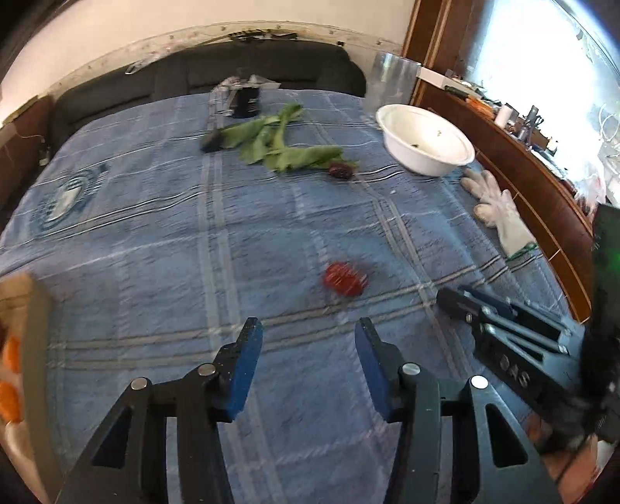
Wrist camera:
- For the dark red fruit at x=340, y=170 and the surface at x=349, y=271, whose distance to the camera is larger? Answer in a sentence.
- The dark red fruit at x=340, y=170 is the farther one.
- Where along the depth axis is the surface at x=419, y=375, counting from the camera? Tell me briefly.
- About 6.8 cm from the camera.
- Could you estimate how far the surface at x=277, y=278 is from the camera? Answer in a sentence.
- That's 16.6 cm.
